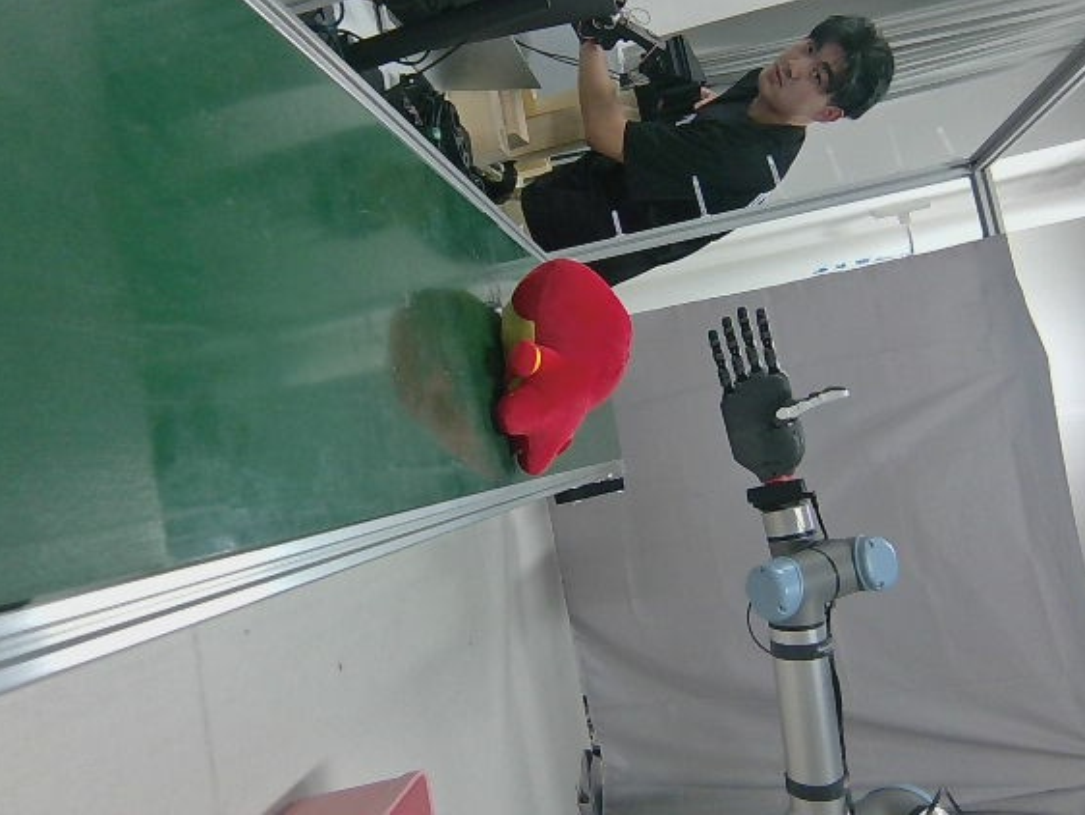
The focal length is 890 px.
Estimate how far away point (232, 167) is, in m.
0.372
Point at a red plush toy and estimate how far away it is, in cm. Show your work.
Pixel: (568, 333)
Edges: (502, 322), (599, 404)
Apparent size = sqrt((599 - 502)**2 + (404 - 322)**2) = 127 px
Physical size ~ 11.3 cm
Depth = focal length * physical size / apparent size = 890 * 11.3 / 127 = 79.2 cm
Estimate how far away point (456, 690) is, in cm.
106.6
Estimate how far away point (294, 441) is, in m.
0.376
